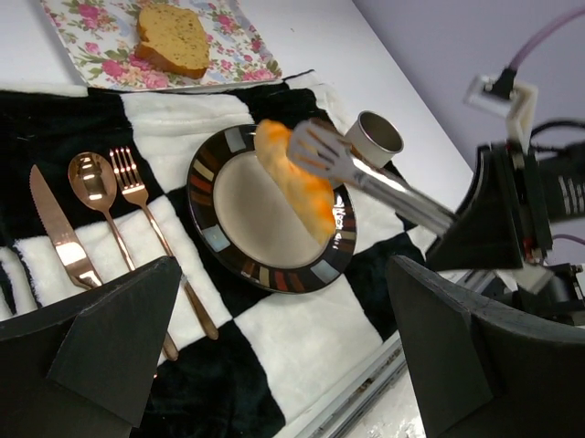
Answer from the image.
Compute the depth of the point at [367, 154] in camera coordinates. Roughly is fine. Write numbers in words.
forty-eight centimetres
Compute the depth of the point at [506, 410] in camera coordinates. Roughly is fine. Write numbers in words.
seven centimetres
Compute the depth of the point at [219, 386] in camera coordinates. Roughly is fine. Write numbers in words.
thirty-one centimetres
